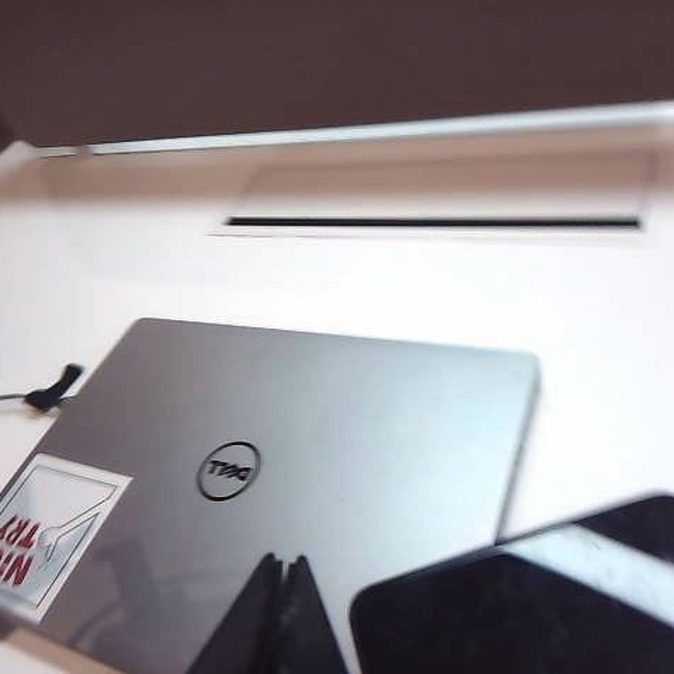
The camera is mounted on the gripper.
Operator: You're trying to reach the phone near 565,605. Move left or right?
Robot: right
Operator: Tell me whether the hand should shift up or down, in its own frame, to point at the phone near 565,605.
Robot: down
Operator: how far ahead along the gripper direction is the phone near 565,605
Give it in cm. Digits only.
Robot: 11.1
